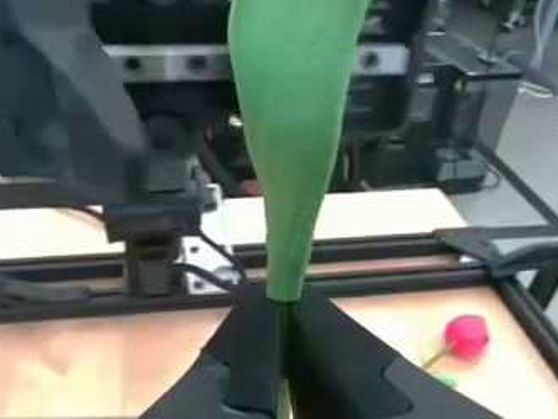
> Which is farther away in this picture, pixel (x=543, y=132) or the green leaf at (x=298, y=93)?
Pixel (x=543, y=132)
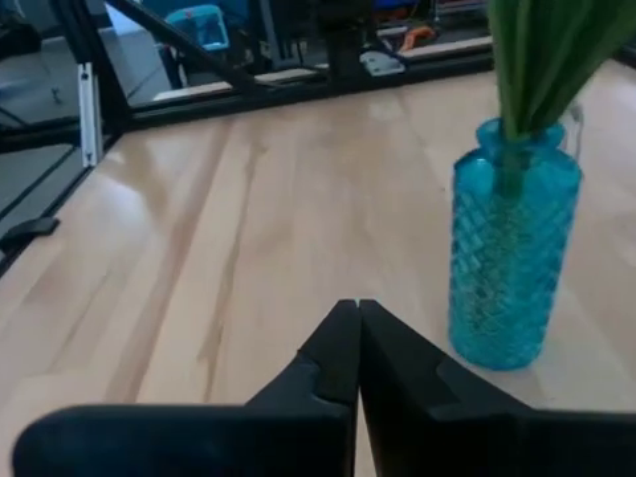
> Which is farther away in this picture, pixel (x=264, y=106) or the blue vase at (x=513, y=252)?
Pixel (x=264, y=106)
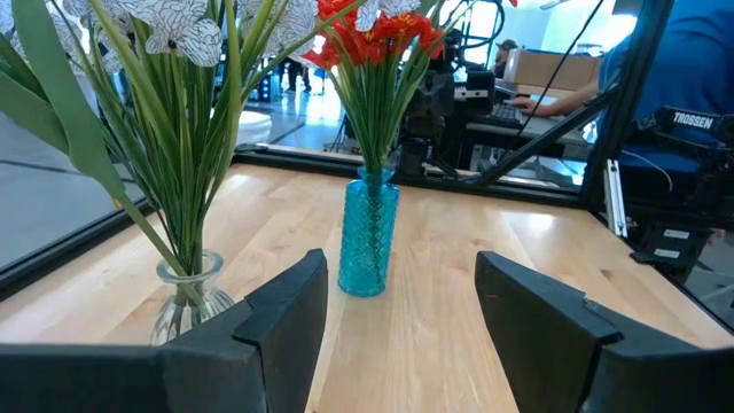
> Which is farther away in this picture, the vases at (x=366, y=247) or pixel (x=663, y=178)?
Pixel (x=663, y=178)
